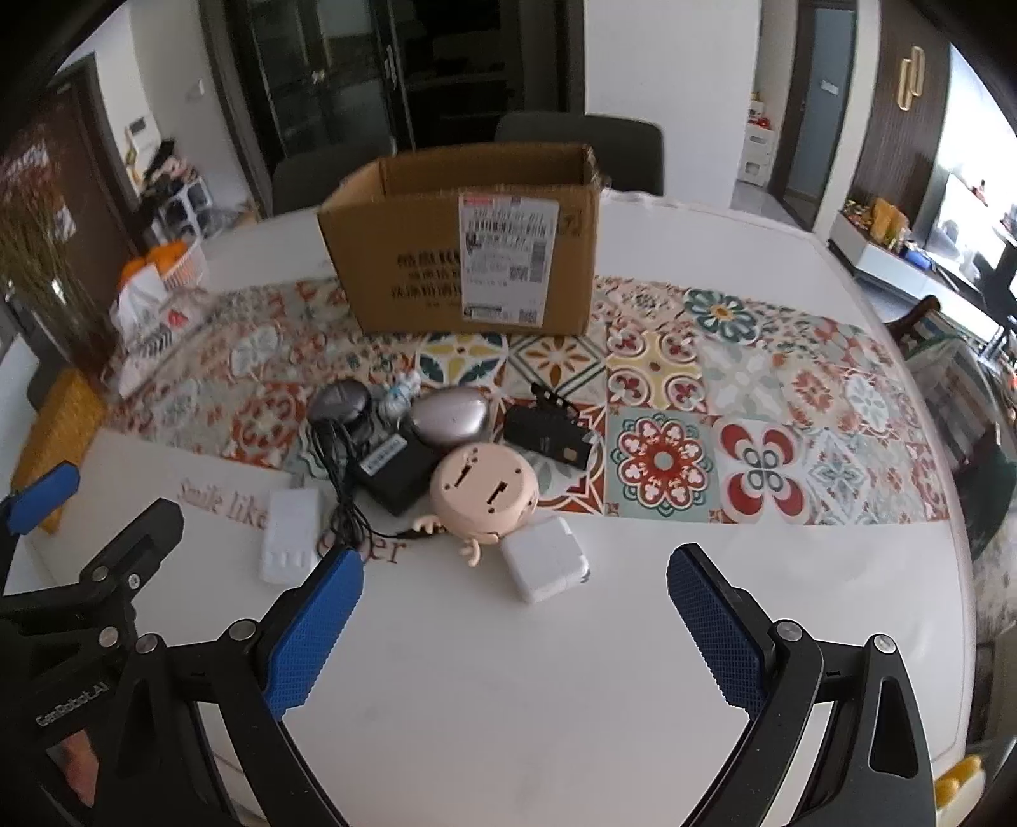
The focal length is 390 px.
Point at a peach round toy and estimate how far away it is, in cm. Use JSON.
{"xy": [482, 490], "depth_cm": 25.1}
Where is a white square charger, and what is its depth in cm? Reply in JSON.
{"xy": [546, 565], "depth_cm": 22.8}
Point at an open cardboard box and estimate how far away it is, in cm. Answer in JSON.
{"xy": [470, 254], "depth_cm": 29.6}
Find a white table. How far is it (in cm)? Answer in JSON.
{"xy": [508, 686], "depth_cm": 21.4}
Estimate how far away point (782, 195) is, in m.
2.46
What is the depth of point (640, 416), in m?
0.32
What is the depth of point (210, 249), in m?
0.66
